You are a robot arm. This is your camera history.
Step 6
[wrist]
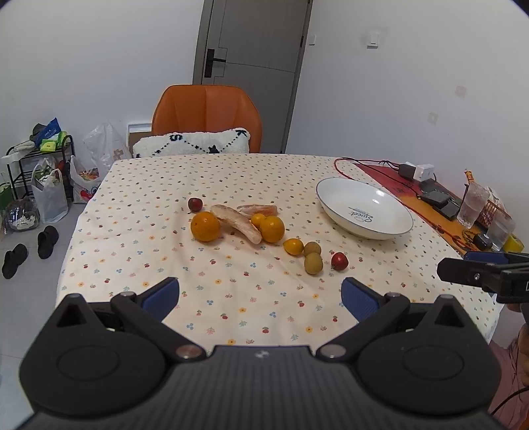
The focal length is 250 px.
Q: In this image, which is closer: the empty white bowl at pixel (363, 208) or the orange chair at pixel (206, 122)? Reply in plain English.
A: The empty white bowl is the nearer one.
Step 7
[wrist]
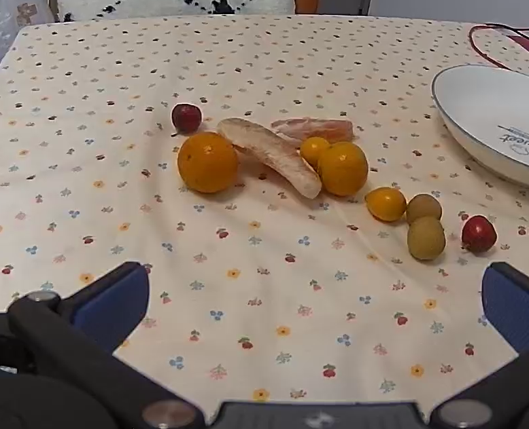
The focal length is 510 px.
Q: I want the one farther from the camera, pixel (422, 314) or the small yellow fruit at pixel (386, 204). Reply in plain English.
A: The small yellow fruit at pixel (386, 204) is further away.
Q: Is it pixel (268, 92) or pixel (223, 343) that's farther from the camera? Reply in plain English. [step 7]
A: pixel (268, 92)
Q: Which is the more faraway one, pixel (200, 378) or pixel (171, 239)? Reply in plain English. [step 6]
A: Pixel (171, 239), it's more distant.
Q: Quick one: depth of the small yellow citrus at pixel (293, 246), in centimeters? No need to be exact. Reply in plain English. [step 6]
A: I'd say 35 centimetres.
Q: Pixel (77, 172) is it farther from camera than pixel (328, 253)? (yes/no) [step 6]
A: yes
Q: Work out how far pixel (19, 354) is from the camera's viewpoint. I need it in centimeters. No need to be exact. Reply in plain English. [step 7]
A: About 9 centimetres from the camera.
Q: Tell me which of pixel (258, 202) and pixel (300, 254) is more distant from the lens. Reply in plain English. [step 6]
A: That's pixel (258, 202).
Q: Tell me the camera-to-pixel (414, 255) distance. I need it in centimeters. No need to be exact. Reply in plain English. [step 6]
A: Pixel (414, 255) sits about 39 centimetres away.
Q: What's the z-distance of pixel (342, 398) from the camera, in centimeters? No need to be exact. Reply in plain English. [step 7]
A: Maybe 25 centimetres.
